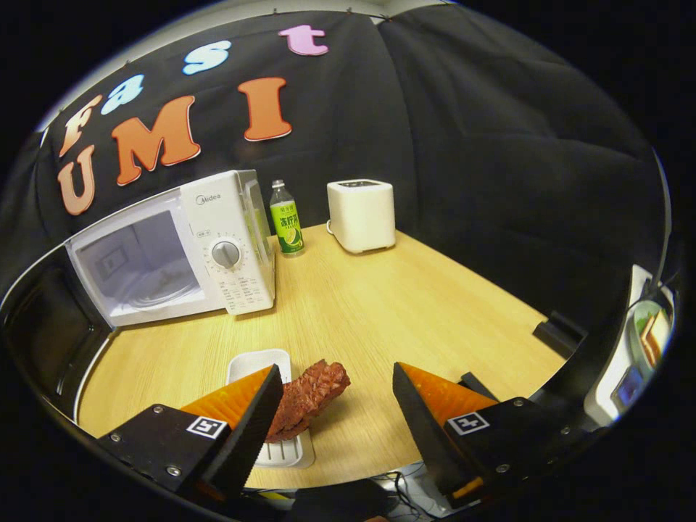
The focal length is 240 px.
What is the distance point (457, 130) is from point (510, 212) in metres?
0.35

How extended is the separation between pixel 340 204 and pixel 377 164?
1.344 ft

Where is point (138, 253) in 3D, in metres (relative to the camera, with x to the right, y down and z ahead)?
(-0.560, -0.029, 0.422)

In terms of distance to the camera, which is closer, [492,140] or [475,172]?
[492,140]

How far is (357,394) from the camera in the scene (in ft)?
0.67

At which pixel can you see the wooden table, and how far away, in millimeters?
(418, 290), 373 millimeters

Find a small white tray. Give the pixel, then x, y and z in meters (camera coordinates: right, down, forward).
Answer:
(259, 362), at (-0.095, 0.125, 0.215)

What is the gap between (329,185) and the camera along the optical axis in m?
0.56

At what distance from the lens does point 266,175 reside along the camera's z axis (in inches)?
26.82

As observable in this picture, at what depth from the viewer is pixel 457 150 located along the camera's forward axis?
63.4 cm

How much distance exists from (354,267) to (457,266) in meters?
0.21

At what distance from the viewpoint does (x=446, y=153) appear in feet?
2.22

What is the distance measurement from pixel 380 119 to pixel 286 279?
2.348 ft

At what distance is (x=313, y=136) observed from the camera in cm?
66.4

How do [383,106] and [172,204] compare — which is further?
[383,106]

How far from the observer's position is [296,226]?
0.54 meters

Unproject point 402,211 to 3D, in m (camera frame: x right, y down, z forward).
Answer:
(0.219, -0.226, 0.890)

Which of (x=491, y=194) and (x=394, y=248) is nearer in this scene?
(x=394, y=248)

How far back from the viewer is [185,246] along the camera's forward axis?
0.29 metres
